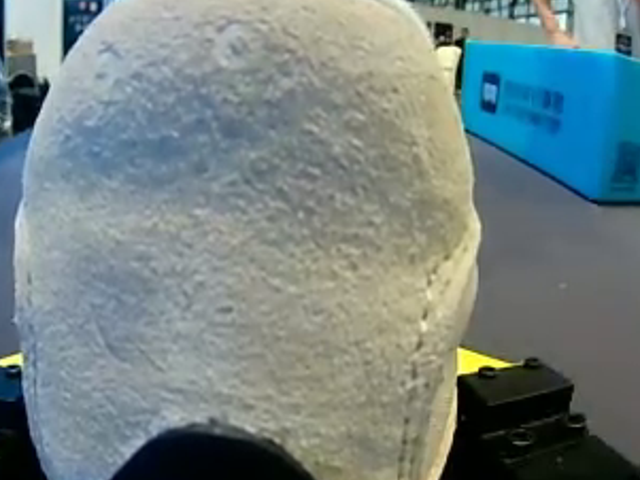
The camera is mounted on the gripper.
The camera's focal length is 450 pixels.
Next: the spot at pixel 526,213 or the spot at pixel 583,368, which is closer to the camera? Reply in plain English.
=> Of the spot at pixel 526,213 and the spot at pixel 583,368, the camera is closer to the spot at pixel 583,368.
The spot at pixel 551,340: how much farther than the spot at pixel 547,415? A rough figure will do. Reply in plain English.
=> Along the optical axis, the spot at pixel 551,340 lies beyond the spot at pixel 547,415 by 0.11 meters.
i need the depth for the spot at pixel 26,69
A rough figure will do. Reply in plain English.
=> Along the camera's viewing axis, the spot at pixel 26,69 is 2.87 meters out.
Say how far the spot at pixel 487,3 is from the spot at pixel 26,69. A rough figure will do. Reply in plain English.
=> Going straight from the spot at pixel 487,3 to the spot at pixel 26,69 covers 6.24 meters.
